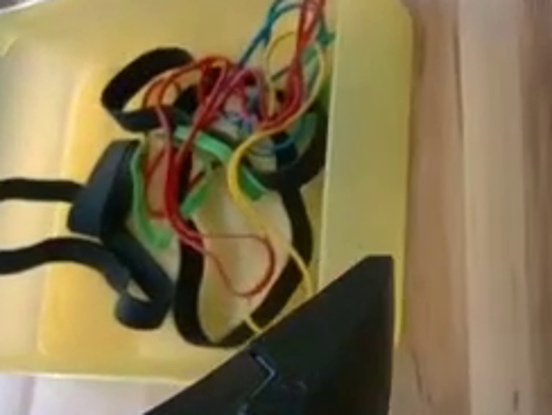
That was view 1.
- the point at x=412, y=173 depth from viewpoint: 314 mm
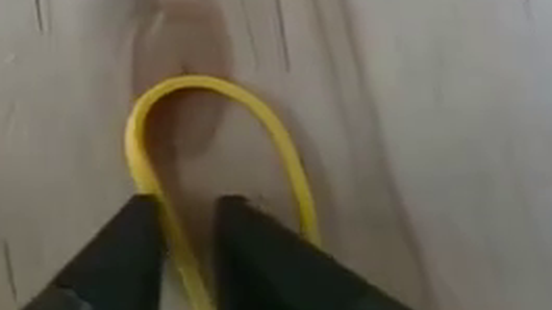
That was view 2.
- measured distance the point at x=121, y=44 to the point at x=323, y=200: 36 mm
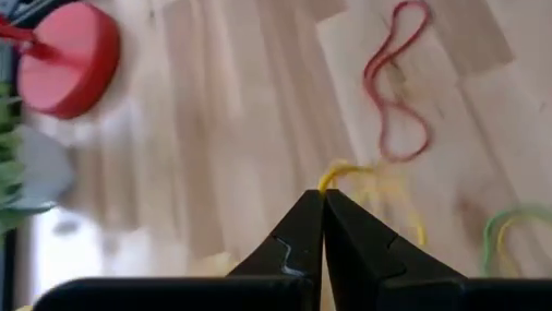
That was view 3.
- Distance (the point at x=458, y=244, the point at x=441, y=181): 44 mm
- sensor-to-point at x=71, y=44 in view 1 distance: 447 mm
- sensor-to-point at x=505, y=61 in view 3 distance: 244 mm
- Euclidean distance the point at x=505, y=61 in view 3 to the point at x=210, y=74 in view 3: 263 mm
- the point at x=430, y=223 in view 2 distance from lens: 103 mm
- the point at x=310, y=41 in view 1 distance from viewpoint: 337 mm
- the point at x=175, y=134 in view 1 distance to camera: 388 mm
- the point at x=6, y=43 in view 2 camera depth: 85 mm
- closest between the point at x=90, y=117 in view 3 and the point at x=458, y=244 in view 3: the point at x=458, y=244 in view 3
